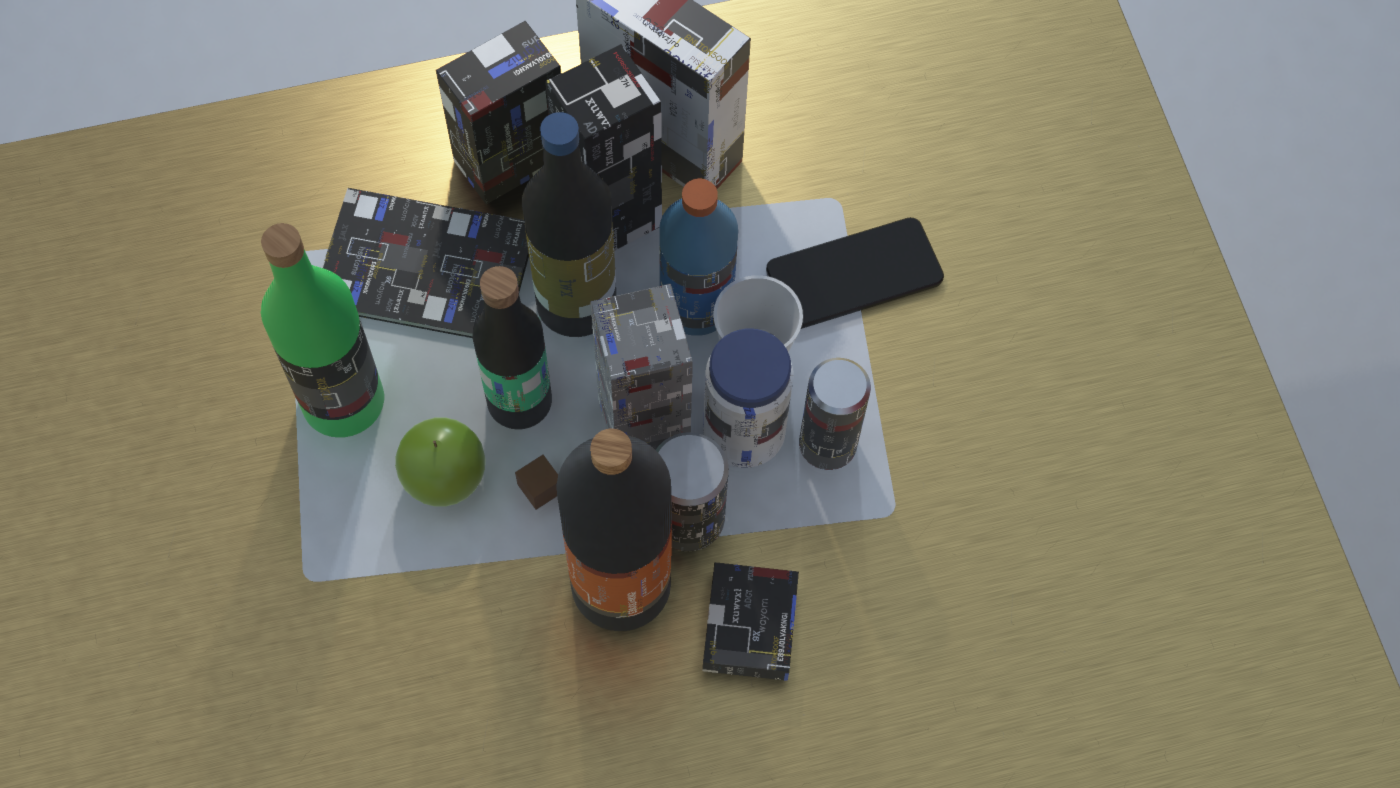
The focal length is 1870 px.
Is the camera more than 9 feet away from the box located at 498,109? Nope
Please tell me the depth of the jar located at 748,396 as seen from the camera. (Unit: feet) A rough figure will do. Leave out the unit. 5
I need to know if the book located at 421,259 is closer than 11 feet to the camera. Yep
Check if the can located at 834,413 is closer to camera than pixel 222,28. Yep
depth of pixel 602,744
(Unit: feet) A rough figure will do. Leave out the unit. 5
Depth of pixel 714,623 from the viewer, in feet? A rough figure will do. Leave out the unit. 5
